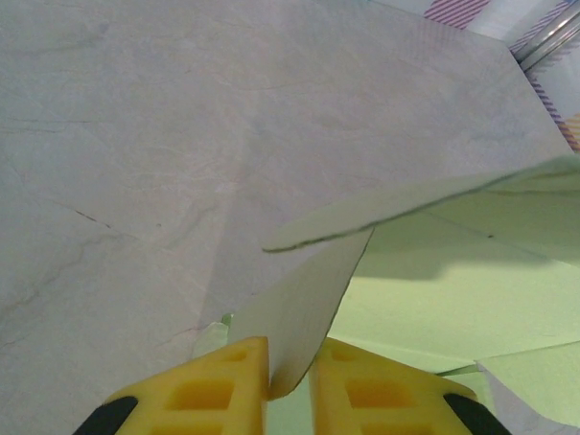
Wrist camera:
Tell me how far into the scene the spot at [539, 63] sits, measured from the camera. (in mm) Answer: 602mm
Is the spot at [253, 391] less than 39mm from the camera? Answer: no
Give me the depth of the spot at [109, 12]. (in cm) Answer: 24.9cm
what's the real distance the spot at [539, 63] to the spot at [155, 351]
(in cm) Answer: 70.3cm
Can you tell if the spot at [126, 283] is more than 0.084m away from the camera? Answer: yes
